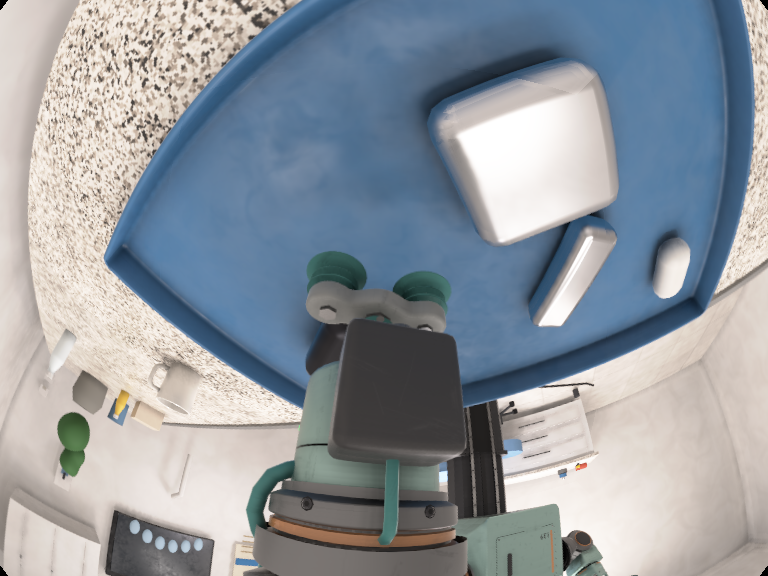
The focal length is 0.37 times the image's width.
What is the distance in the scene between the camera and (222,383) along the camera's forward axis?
55.7 cm

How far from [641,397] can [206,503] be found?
218.67 inches

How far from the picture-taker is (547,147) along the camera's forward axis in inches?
5.53

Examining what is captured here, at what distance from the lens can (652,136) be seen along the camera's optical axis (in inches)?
5.92

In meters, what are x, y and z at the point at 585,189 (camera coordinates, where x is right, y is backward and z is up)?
(0.140, -0.156, 0.068)

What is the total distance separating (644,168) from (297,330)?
0.445 metres

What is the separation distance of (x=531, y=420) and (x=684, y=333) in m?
2.110

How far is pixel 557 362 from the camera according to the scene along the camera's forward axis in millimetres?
389

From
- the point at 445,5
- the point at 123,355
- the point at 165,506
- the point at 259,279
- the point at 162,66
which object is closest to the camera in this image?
the point at 445,5

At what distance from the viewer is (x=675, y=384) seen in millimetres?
2489

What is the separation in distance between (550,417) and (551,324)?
10.716 ft

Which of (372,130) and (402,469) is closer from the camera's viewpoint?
(402,469)

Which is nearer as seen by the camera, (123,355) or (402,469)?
(402,469)

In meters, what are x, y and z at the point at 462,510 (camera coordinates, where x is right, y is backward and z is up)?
(0.241, -0.668, -0.684)

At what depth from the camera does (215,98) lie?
145mm

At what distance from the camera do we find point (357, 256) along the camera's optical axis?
0.274 m

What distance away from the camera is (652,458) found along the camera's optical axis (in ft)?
7.031

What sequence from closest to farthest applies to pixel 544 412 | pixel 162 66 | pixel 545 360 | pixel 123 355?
pixel 162 66 < pixel 545 360 < pixel 123 355 < pixel 544 412

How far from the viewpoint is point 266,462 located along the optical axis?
253.3 centimetres

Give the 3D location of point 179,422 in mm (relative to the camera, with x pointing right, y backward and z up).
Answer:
(-988, -1024, -650)

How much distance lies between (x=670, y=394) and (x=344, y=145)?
16.796 ft

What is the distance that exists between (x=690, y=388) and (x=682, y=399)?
23.4cm

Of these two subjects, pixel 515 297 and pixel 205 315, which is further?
pixel 205 315
